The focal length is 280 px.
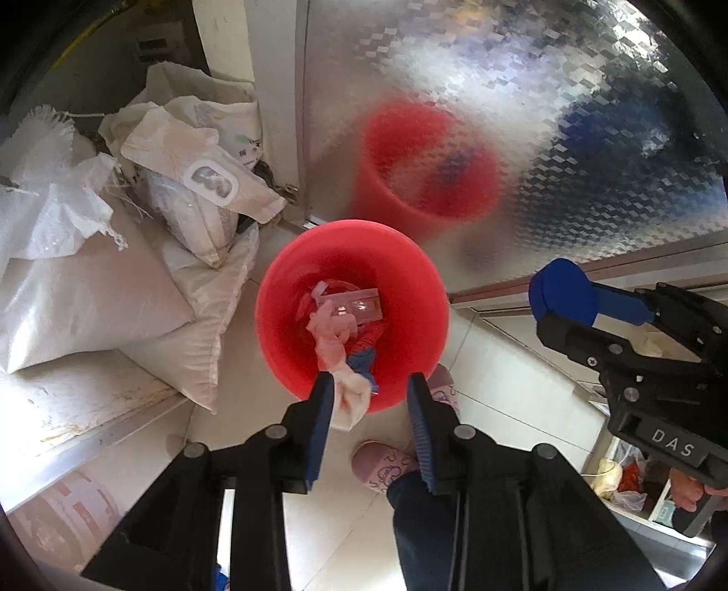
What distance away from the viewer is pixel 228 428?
48.4 centimetres

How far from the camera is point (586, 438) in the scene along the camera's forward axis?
2.264ft

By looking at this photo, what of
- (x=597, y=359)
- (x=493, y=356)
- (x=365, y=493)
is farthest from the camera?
(x=493, y=356)

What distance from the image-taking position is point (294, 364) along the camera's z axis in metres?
0.36

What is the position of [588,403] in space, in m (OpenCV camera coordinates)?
(0.761, 0.338, 0.695)

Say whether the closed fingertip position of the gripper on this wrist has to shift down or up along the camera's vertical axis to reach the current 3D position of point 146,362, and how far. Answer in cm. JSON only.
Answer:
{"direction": "down", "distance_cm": 5.1}

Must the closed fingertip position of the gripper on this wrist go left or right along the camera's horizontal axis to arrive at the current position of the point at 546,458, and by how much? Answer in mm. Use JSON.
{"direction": "right", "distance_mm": 51}

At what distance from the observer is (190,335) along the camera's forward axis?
1.127 ft

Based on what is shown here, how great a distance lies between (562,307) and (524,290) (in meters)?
0.23

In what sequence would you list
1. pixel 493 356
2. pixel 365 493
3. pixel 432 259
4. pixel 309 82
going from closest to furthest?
pixel 309 82, pixel 432 259, pixel 365 493, pixel 493 356

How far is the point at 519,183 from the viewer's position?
0.571 ft

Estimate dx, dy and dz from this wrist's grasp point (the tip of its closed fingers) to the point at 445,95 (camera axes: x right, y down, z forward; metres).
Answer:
(0.048, -0.166, 0.002)

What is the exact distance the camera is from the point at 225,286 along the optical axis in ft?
1.21

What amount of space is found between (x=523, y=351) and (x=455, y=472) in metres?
0.68

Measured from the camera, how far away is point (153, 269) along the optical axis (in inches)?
10.55

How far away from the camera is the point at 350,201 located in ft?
1.11

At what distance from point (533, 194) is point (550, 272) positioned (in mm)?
94

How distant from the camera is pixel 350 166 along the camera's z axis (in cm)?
26.2

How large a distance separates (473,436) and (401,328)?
36.3 centimetres

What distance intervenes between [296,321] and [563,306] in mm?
421

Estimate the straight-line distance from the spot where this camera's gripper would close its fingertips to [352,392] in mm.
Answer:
173

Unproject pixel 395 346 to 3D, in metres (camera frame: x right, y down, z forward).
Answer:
(0.042, 0.064, 0.430)

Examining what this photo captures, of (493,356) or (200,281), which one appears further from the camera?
(493,356)

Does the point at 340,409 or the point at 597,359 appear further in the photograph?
the point at 340,409

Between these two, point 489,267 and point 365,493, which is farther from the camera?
point 365,493

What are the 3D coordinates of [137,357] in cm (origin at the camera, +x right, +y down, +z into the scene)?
(-35.1, 7.8, 30.7)

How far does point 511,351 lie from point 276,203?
61.2cm
